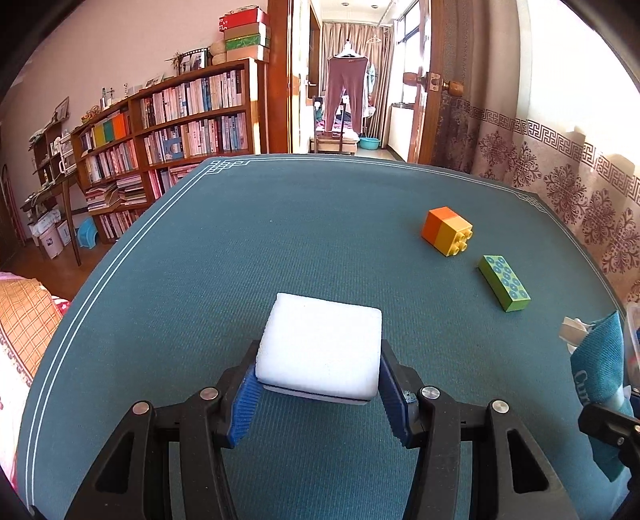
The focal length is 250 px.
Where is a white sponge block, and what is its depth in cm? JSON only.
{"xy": [320, 348], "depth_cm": 10.1}
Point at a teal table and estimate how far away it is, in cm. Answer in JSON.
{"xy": [280, 240], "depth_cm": 23.3}
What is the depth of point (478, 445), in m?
0.059
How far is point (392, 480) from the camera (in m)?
0.093
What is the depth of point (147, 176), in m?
1.189
